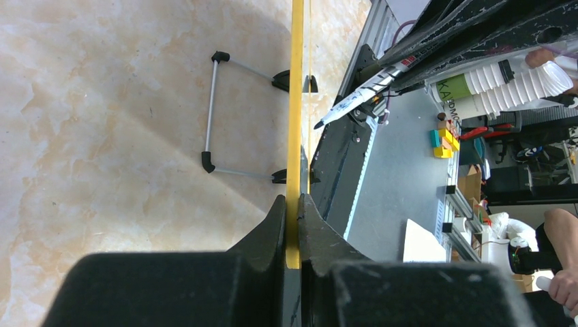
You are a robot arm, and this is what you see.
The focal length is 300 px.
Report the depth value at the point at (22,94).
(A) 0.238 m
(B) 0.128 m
(A) 0.238 m
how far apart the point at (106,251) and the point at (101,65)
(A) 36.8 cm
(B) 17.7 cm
(B) 17.7 cm
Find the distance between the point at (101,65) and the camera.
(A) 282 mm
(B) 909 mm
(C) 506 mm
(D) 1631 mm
(A) 282 mm
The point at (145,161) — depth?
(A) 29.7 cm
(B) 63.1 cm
(A) 29.7 cm
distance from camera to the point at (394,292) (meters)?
0.032 m
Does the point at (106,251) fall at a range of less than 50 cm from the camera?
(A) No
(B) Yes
(B) Yes
